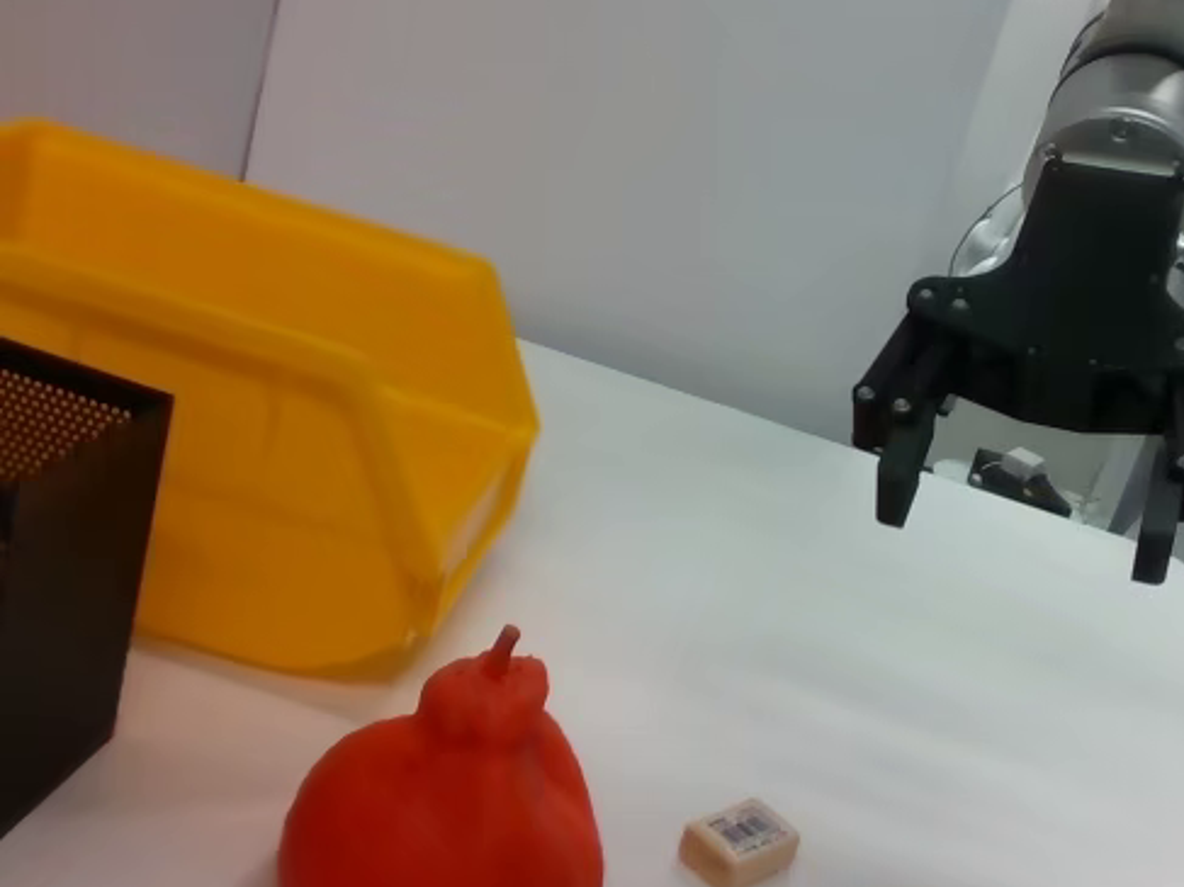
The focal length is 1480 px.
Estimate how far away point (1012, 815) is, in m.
0.53
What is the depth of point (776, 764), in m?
0.52
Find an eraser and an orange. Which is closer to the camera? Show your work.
Eraser: pixel (742, 842), depth: about 45.0 cm
Orange: pixel (450, 829), depth: about 35.7 cm
Comparison: 35.7 < 45.0
Closer to the camera: orange
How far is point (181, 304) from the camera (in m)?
0.43
